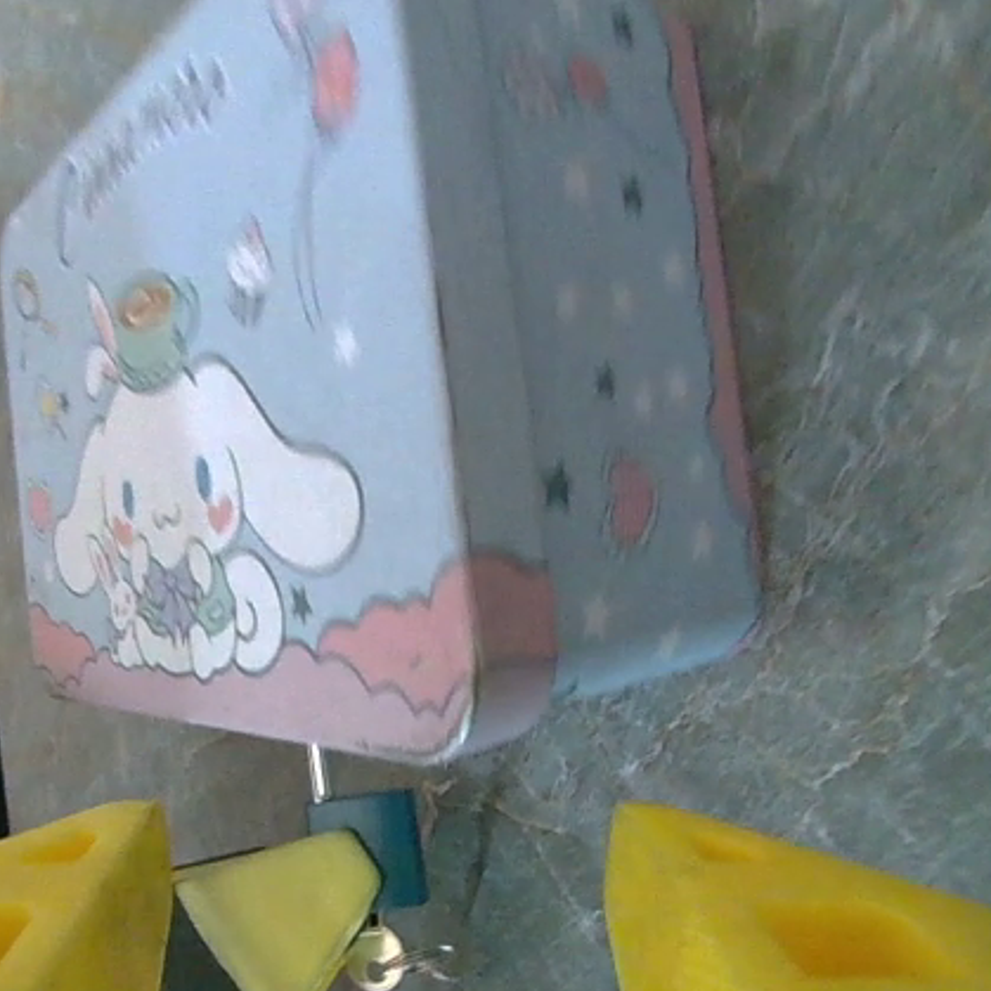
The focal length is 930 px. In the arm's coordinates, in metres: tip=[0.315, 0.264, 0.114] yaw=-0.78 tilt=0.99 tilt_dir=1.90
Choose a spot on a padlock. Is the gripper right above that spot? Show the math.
Padlock: pixel (386, 819)
Where the gripper would land: (867, 687)
Offset right in the image ~ -0.085 m
Offset up in the image ~ -0.042 m
Image right, in the arm's axes = (cos(yaw), sin(yaw)) = (cos(-0.78), sin(-0.78)) = (0.711, -0.703)
Image up, in the arm's axes = (-sin(yaw), cos(yaw)) = (0.703, 0.711)
Move = offset right * image right + offset up * image up = -0.085 * (0.711, -0.703) + (-0.042) * (0.703, 0.711) = (-0.090, 0.030) m
Target = tip + move = (0.315, 0.264) + (-0.090, 0.030) = (0.225, 0.294) m
Length of the move = sqrt((-0.090)**2 + 0.030**2) = 0.095 m
Lined up (within 0.02 m)? 0.095 >= 0.02, so no
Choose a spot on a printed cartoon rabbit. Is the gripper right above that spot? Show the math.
Printed cartoon rabbit: pixel (185, 464)
Where the gripper would land: (867, 687)
Offset right in the image ~ -0.090 m
Offset up in the image ~ 0.036 m
Image right, in the arm's axes = (cos(yaw), sin(yaw)) = (cos(-0.78), sin(-0.78)) = (0.711, -0.703)
Image up, in the arm's axes = (-sin(yaw), cos(yaw)) = (0.703, 0.711)
Move = offset right * image right + offset up * image up = -0.090 * (0.711, -0.703) + 0.036 * (0.703, 0.711) = (-0.039, 0.089) m
Target = tip + move = (0.315, 0.264) + (-0.039, 0.089) = (0.276, 0.353) m
Length of the move = sqrt((-0.039)**2 + 0.089**2) = 0.097 m
Lined up (within 0.02 m)? 0.097 >= 0.02, so no
